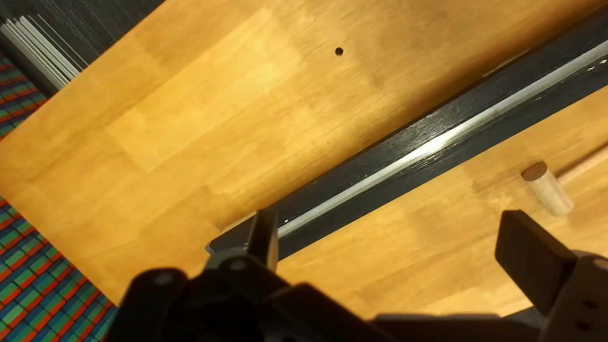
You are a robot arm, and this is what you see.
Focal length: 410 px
Query: Of the spot at (342, 291) and the spot at (159, 106), which lies nearer to the camera?
Result: The spot at (159, 106)
Query: Checking: how far is the spot at (451, 329) from my camera right now?
Result: 0.091 m
Query: Figure out whether the spot at (82, 338) or the spot at (112, 232) is nearer the camera.
Result: The spot at (112, 232)
